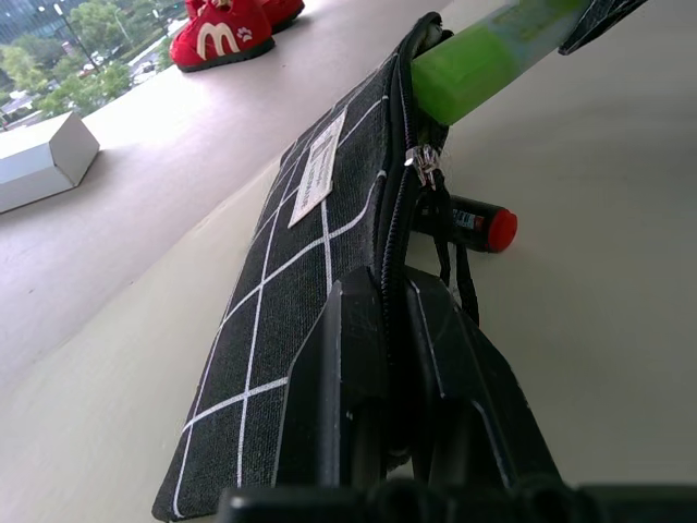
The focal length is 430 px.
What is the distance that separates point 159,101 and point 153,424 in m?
0.418

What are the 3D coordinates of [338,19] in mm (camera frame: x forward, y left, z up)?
(516, 11, 298)

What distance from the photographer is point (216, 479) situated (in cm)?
11.5

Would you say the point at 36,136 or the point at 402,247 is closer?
the point at 402,247

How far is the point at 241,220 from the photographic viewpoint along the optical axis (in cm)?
25.8

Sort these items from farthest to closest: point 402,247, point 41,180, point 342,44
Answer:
1. point 342,44
2. point 41,180
3. point 402,247

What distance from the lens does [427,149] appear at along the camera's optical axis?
0.381ft

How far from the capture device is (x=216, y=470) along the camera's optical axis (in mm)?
117

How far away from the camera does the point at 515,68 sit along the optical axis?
153 millimetres

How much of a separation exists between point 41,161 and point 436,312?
1.277 ft

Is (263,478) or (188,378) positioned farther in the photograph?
(188,378)

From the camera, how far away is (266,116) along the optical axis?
0.362m

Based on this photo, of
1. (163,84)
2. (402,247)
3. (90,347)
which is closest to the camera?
(402,247)

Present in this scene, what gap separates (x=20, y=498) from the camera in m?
0.165

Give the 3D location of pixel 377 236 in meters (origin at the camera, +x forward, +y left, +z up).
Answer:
(0.101, -0.007, 0.006)

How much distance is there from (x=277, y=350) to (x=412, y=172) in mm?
62

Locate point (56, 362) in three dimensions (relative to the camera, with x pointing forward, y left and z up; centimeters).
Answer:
(21.5, 14.7, -5.0)

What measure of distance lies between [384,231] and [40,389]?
200 millimetres

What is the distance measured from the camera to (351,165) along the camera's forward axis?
0.460 ft

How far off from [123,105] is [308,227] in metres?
0.485

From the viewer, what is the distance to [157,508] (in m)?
0.129

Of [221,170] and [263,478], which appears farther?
[221,170]

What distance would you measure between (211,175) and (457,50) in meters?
0.216
